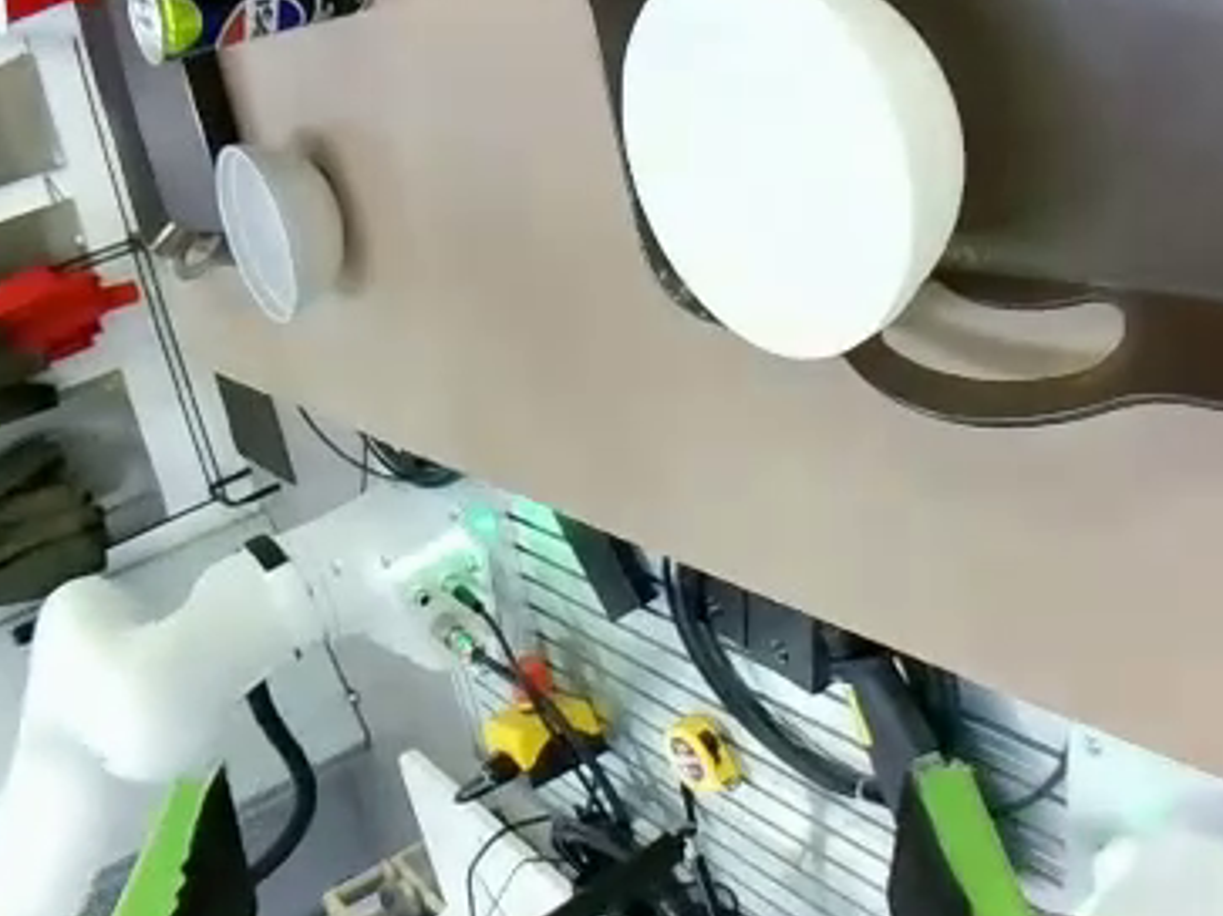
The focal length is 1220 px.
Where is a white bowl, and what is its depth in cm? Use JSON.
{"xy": [281, 213], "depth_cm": 68.2}
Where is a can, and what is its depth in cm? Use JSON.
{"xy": [200, 1], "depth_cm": 52.4}
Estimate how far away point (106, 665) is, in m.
0.923
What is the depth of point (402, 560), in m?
1.052
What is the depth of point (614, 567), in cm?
87.4
